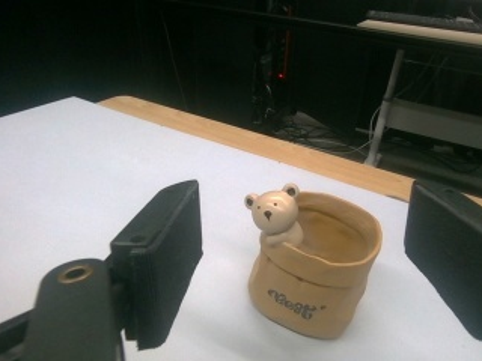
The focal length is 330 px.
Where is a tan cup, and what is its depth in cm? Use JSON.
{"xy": [309, 276], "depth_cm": 19.4}
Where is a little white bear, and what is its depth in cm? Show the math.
Pixel: (273, 206)
Opposite edges: (272, 191), (277, 244)
Apparent span = √((277 - 272)² + (244 - 191)²) = 53 px
Real span ≈ 3.2 cm
Depth = focal length · real span / apparent span = 330 · 3.2 / 53 = 19.9 cm
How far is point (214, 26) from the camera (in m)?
1.40
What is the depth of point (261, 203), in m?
0.19
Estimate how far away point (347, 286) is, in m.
0.20
